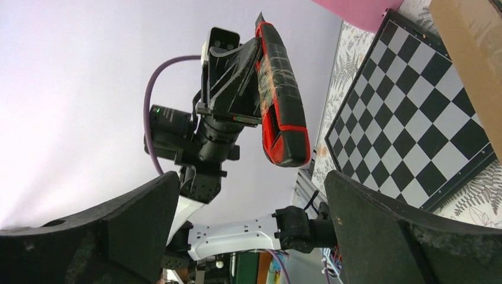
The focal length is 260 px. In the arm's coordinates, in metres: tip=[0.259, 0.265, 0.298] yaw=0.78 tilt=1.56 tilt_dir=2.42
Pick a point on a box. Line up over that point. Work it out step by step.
Box: pixel (467, 19)
Where the gripper would land: right of the image
Offset right in the image ~ 0.059 m (measured in the arm's xy plane; from this camera angle, the point appears left of the landing spot)
Offset up in the image ~ 0.130 m
Image right, in the arm's axes = (cos(yaw), sin(yaw)) = (cos(0.78), sin(0.78)) = (0.711, 0.703)
Image up, in the arm's axes = (-sin(yaw), cos(yaw)) = (-0.703, 0.711)
Move = offset right * image right + offset up * image up = 0.059 * (0.711, 0.703) + 0.130 * (-0.703, 0.711) = (-0.049, 0.134) m
Goal = tip + move = (0.259, 0.265) + (-0.049, 0.134) = (0.210, 0.399) m
Distance to move = sqrt((-0.049)**2 + 0.134**2) = 0.143 m
Lined up before the move (within 0.02 m)? 0.143 >= 0.02, so no
